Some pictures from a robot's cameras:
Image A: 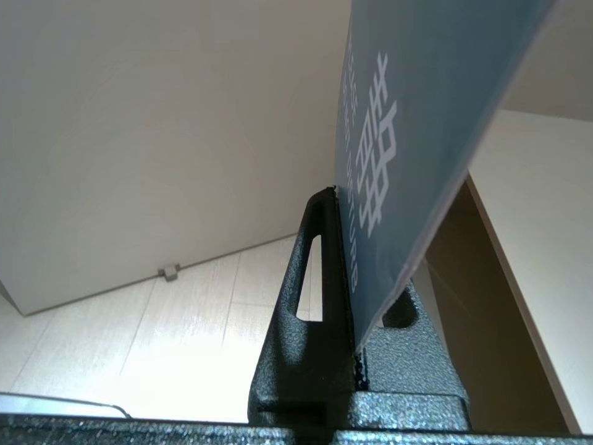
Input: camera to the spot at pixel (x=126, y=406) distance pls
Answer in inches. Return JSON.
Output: {"estimate_in": 30.3}
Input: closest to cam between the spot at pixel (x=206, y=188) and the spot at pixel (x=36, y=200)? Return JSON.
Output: {"estimate": "spot at pixel (x=36, y=200)"}
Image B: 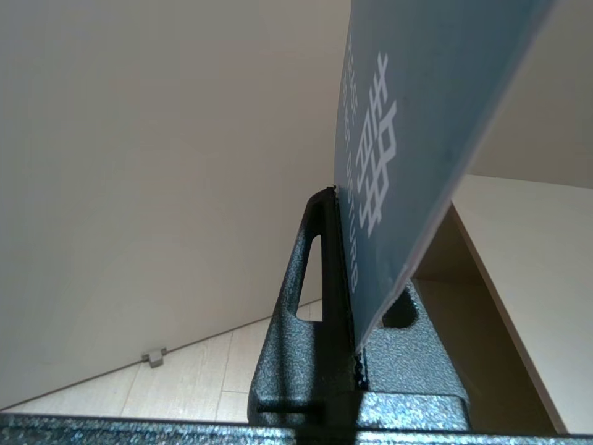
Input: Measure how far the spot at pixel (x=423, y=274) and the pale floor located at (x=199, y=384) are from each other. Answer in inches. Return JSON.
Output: {"estimate_in": 23.7}
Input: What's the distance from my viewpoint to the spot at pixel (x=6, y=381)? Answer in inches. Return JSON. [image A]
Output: {"estimate_in": 31.0}
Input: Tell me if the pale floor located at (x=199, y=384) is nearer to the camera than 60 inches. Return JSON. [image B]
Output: {"estimate": true}
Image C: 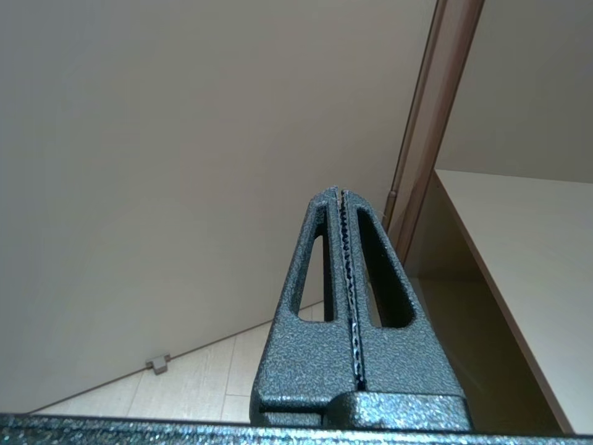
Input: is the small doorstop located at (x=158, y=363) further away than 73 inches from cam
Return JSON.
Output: {"estimate": false}
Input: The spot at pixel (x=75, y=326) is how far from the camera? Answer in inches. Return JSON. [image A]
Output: {"estimate_in": 34.4}
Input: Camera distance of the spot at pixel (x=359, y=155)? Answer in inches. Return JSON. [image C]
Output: {"estimate_in": 33.2}
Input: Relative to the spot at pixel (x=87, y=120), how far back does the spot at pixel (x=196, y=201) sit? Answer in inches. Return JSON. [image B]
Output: {"estimate_in": 6.2}
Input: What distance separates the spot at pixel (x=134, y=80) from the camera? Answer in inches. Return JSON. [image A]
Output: {"estimate_in": 25.7}
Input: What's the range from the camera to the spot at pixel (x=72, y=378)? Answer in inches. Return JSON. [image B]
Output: {"estimate_in": 32.3}
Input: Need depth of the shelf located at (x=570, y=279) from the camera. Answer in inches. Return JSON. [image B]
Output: {"estimate_in": 24.2}
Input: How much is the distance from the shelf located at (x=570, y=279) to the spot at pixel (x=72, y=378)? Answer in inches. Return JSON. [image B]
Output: {"estimate_in": 37.2}
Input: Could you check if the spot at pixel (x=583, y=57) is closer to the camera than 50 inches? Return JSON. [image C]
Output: {"estimate": true}
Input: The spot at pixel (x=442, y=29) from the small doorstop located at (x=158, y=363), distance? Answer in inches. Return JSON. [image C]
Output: {"estimate_in": 35.0}
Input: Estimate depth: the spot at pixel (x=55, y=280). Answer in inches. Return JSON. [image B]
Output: {"estimate_in": 26.8}
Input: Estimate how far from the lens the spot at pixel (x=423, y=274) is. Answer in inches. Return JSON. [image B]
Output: {"estimate_in": 40.3}
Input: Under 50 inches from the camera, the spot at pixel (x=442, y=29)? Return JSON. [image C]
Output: {"estimate": true}
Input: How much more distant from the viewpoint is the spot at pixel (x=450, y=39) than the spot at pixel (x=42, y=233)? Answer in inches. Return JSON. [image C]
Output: {"estimate_in": 4.4}
